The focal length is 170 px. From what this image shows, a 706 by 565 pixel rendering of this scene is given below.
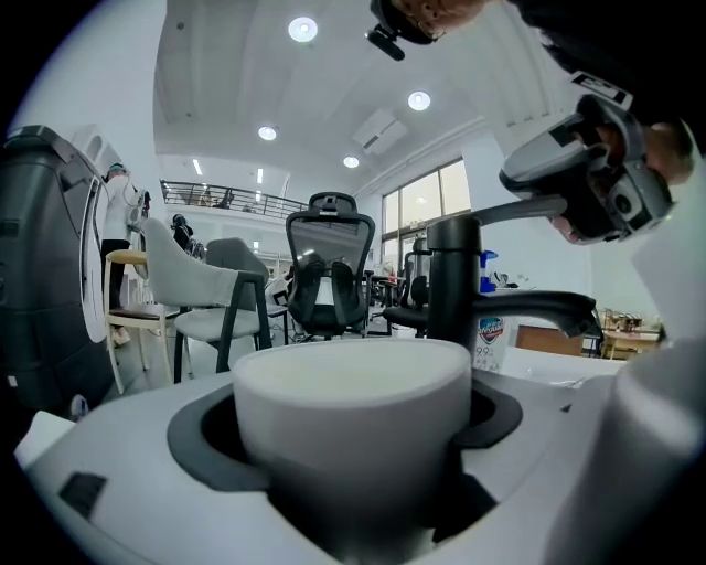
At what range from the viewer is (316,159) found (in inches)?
198.71

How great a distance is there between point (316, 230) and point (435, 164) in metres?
5.13

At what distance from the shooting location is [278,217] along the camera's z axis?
4.92 metres

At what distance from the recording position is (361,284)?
1.03 metres

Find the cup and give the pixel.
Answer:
(353, 415)

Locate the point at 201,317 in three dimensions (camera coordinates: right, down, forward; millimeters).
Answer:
(-483, 107, 412)

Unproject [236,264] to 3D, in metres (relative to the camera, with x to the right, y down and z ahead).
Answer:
(-0.585, -0.096, 0.727)

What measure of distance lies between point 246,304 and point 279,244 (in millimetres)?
5443

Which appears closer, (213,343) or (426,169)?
(213,343)

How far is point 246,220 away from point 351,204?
16.389 feet

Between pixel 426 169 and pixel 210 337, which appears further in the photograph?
pixel 426 169

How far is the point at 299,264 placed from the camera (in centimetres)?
95.6

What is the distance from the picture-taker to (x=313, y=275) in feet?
3.15

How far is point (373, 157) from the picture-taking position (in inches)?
191.48

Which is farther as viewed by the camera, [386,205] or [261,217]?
[386,205]

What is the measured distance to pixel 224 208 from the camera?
427.2cm

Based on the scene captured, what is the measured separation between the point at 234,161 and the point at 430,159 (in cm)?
634.9

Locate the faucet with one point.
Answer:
(458,277)

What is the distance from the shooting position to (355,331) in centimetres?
217.4
